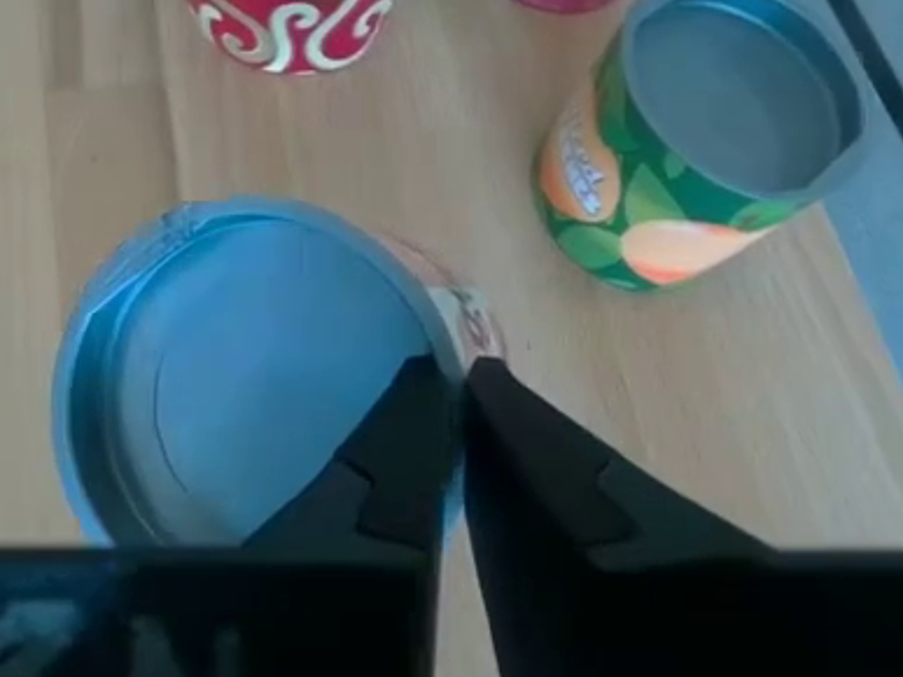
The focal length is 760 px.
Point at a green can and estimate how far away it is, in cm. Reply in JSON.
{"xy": [701, 141], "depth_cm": 17.3}
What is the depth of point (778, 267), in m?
0.228
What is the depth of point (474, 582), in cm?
17.8
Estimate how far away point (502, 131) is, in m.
0.230
